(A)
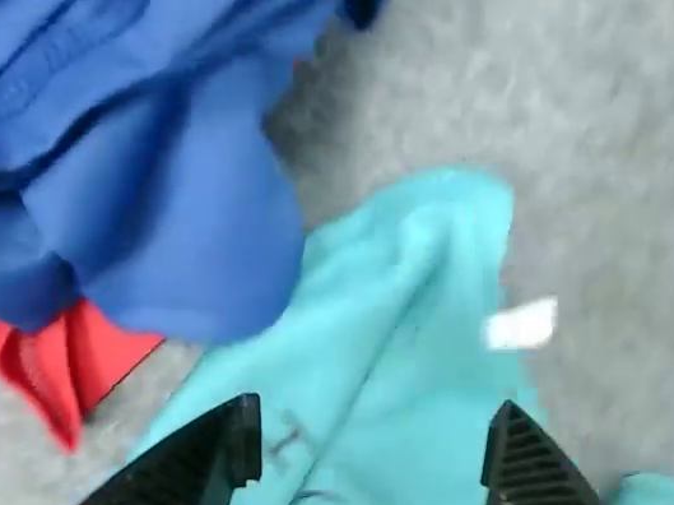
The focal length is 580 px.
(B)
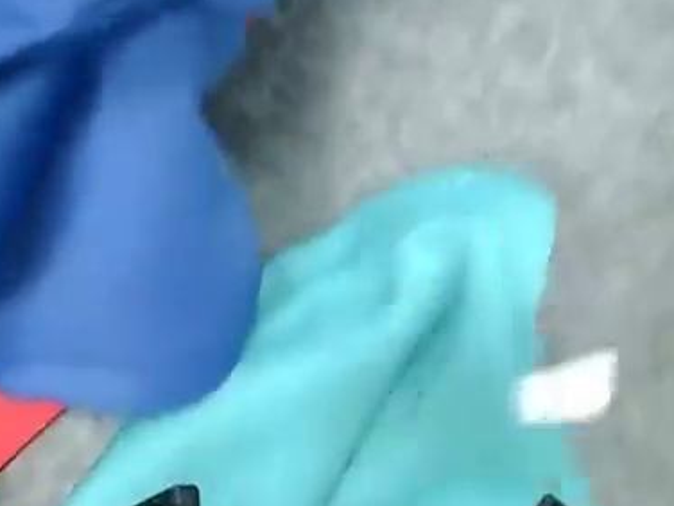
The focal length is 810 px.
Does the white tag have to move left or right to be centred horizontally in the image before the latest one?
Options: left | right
left

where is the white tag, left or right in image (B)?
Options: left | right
right

